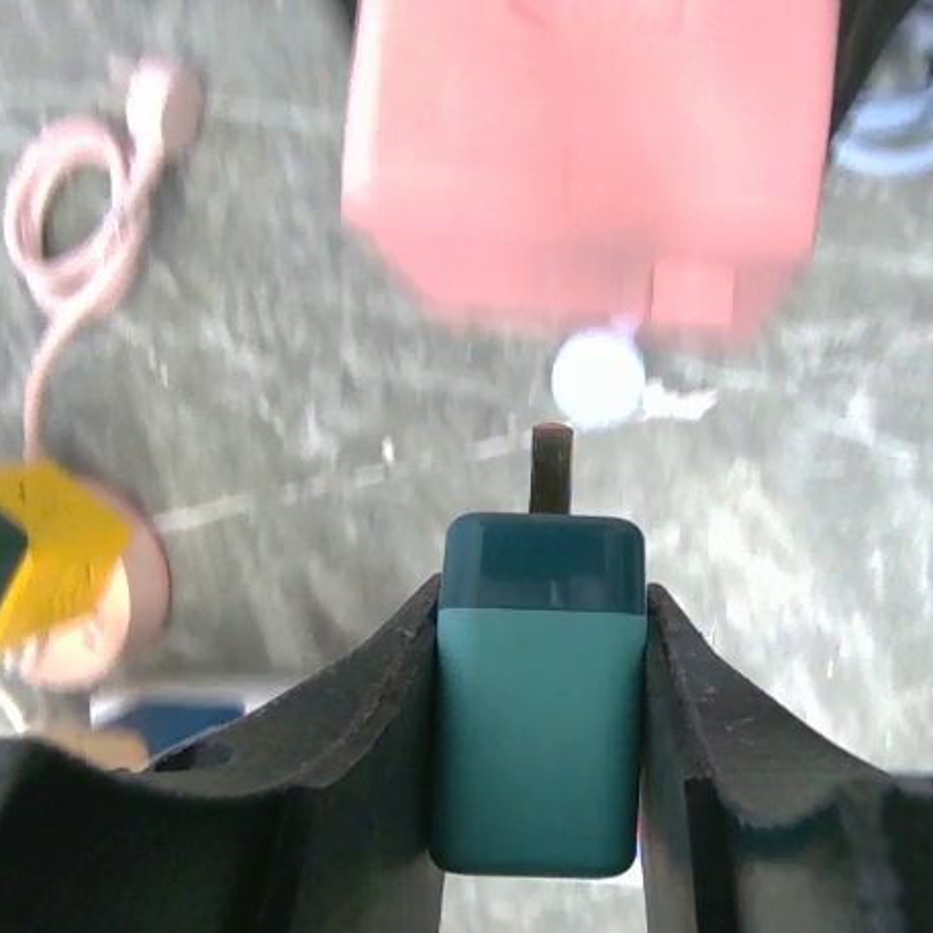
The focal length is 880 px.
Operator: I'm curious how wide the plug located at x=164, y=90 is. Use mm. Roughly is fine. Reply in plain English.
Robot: A grasp on the plug located at x=164, y=90 requires a jaw opening of about 31 mm.
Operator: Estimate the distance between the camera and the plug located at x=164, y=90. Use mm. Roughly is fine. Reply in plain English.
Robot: The estimated depth of the plug located at x=164, y=90 from the camera is 363 mm.
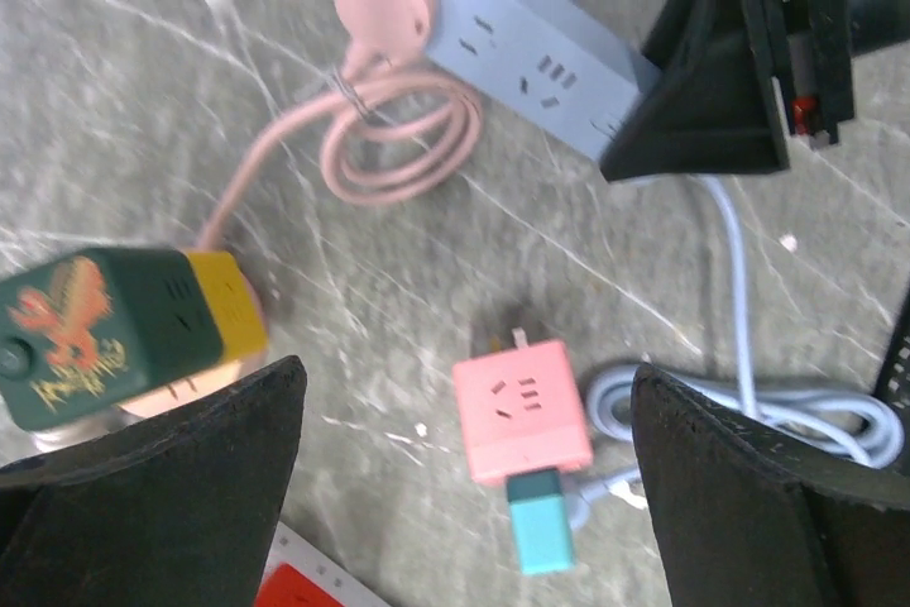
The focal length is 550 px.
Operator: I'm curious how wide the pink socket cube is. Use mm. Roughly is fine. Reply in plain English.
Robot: A grasp on the pink socket cube requires a jaw opening of about 59 mm.
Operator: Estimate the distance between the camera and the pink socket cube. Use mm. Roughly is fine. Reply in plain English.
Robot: The estimated depth of the pink socket cube from the camera is 269 mm.
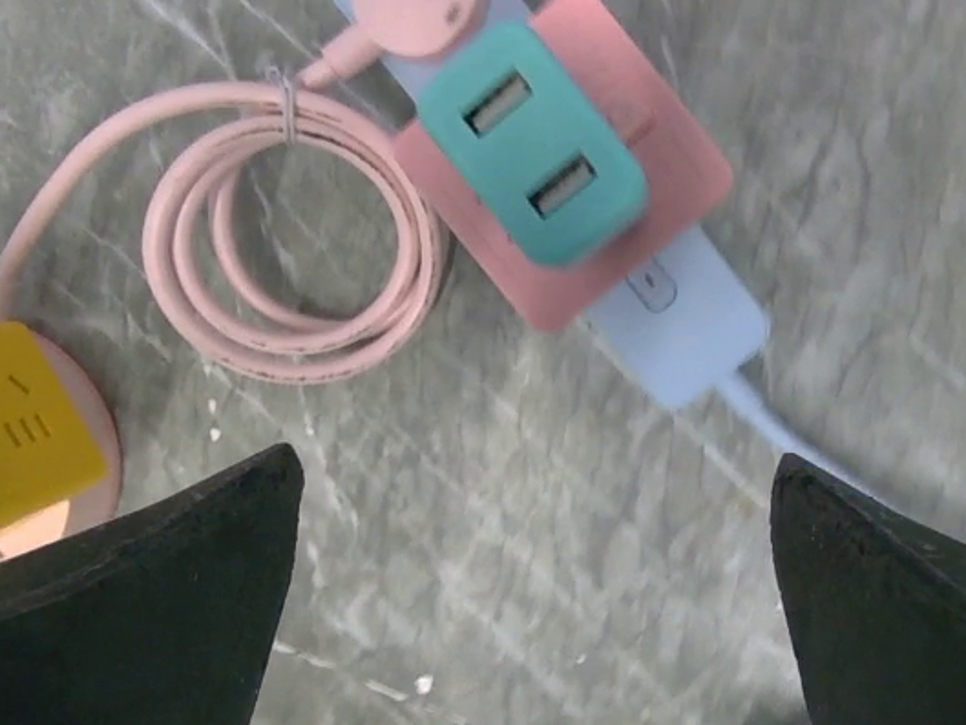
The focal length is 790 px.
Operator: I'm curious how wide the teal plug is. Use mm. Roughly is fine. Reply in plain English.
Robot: A grasp on the teal plug requires a jaw opening of about 25 mm.
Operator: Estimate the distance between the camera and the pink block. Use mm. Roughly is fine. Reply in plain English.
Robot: The estimated depth of the pink block from the camera is 185 mm.
